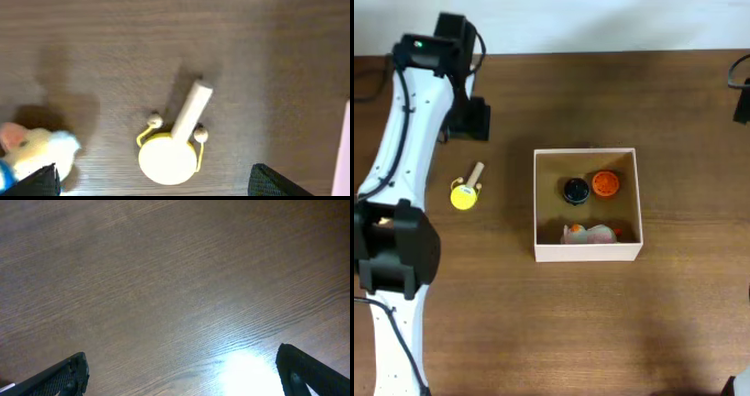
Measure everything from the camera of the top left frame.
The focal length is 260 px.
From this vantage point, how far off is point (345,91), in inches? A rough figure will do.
8
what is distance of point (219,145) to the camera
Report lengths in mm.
228
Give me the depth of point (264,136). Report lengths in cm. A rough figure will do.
22
